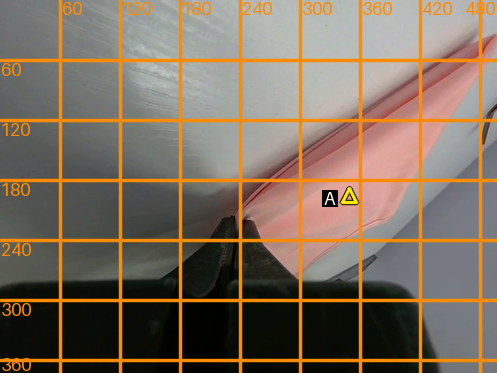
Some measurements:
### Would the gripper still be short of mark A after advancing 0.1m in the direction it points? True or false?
false

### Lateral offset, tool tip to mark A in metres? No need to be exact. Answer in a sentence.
I'd say 0.09m to the right.

